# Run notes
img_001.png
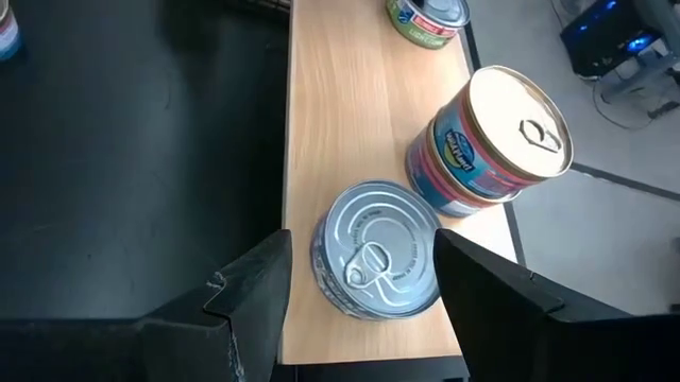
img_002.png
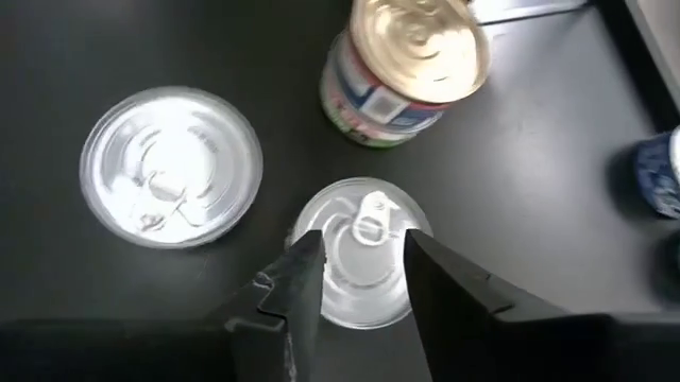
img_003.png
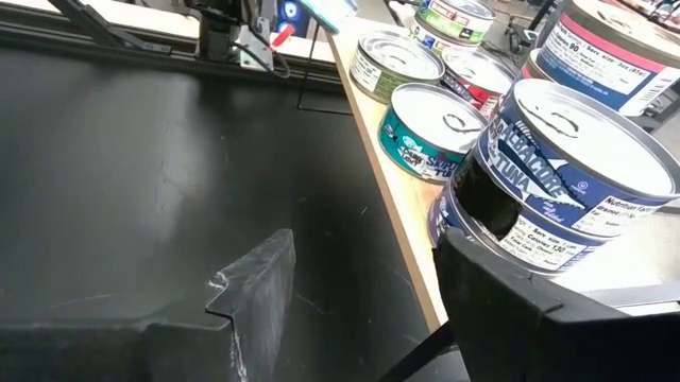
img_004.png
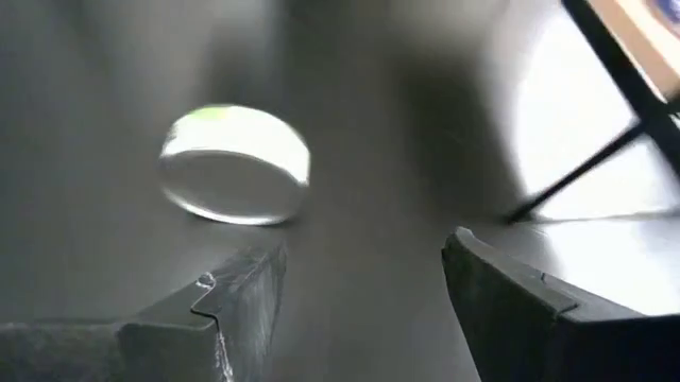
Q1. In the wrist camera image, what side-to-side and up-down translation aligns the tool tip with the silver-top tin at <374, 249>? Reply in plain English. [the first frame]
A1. Move the gripper 1.1 centimeters to the right and 5.2 centimeters down.

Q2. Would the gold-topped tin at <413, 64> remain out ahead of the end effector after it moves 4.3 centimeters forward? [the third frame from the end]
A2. yes

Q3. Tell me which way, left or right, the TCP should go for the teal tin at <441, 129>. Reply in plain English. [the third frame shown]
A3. right

